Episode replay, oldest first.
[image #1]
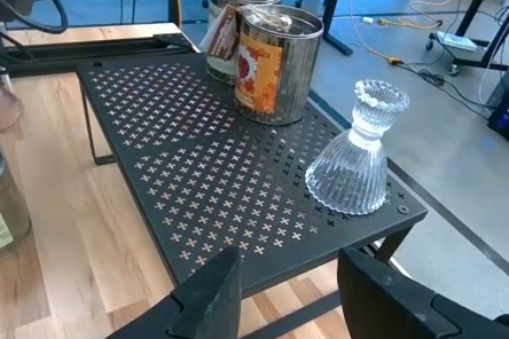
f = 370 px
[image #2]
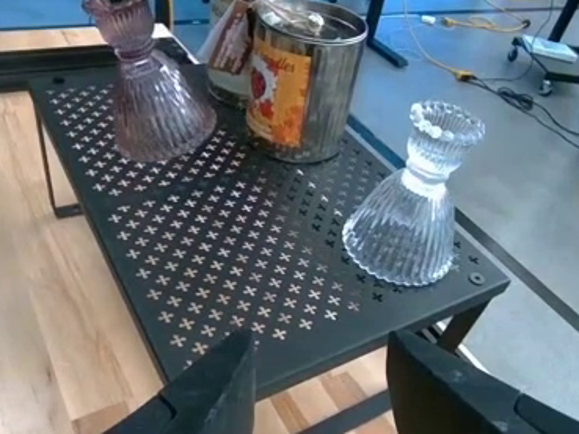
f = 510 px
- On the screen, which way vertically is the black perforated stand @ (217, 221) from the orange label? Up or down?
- Down.
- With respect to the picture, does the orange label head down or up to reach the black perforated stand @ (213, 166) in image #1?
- Down.
